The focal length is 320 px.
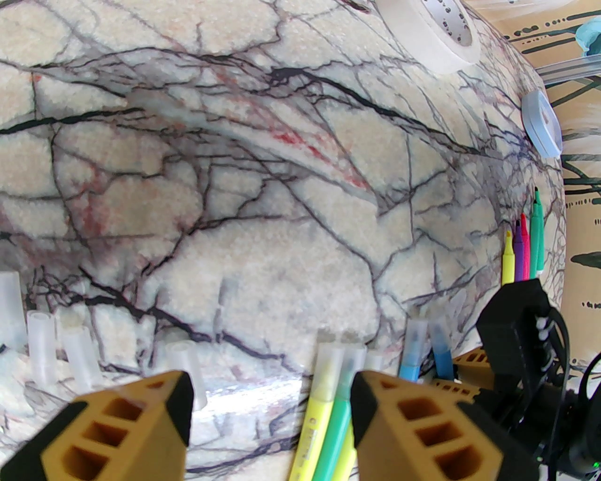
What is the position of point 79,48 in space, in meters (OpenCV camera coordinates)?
(-0.103, -0.098, 0.119)

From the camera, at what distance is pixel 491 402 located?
144mm

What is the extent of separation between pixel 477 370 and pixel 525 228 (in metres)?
0.197

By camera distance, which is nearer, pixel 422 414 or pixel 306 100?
pixel 422 414

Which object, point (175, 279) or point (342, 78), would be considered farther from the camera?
point (342, 78)

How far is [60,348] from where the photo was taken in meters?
0.120

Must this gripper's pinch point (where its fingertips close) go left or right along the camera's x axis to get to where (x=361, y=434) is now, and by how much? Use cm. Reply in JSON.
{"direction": "right", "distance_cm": 3.2}

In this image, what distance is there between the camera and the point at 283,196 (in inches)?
6.50

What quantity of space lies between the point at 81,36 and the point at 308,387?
24.3 centimetres

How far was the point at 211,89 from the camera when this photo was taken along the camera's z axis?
0.149 metres

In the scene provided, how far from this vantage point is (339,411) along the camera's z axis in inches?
6.62

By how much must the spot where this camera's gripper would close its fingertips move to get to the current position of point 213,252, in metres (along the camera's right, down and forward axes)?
(-0.023, -0.035, 0.059)

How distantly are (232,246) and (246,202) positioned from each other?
2.3 centimetres

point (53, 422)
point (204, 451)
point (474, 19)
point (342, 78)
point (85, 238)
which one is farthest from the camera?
point (474, 19)

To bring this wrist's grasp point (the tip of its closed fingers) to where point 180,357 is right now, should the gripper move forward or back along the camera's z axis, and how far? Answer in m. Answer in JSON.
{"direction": "forward", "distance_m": 0.051}

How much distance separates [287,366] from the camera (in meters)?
0.167

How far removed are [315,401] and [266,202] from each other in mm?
120

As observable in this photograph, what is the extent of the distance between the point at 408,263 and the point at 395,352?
0.066 metres

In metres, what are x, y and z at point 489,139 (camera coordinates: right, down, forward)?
(0.228, -0.096, 0.256)

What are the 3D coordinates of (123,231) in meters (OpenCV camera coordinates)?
(-0.069, 0.000, 0.134)

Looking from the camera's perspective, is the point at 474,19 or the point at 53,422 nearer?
the point at 53,422

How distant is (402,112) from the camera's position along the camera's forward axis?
0.201 meters

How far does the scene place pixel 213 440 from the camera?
15.0cm

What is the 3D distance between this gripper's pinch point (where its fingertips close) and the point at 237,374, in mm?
73

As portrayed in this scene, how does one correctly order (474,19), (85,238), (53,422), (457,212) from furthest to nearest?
1. (474,19)
2. (457,212)
3. (85,238)
4. (53,422)

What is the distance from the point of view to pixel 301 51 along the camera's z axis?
0.169 meters

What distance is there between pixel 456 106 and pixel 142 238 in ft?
0.899
